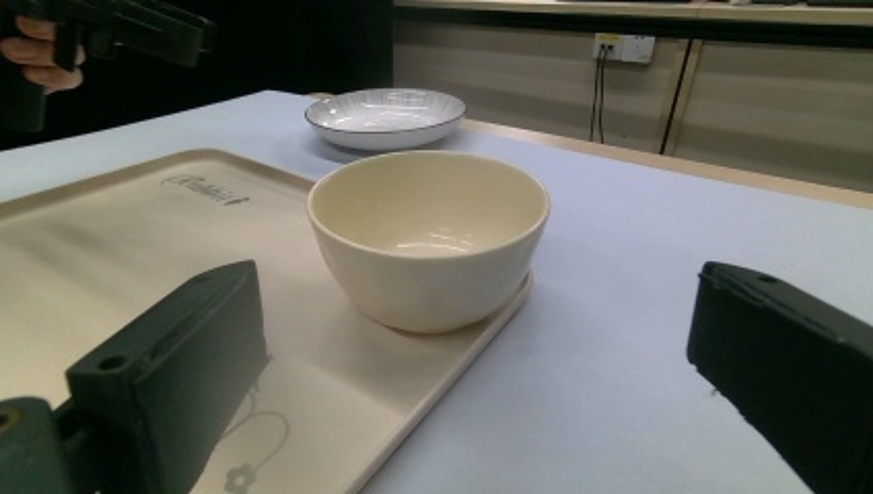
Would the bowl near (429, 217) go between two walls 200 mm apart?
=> Yes.
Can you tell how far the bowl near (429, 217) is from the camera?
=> 295 mm.
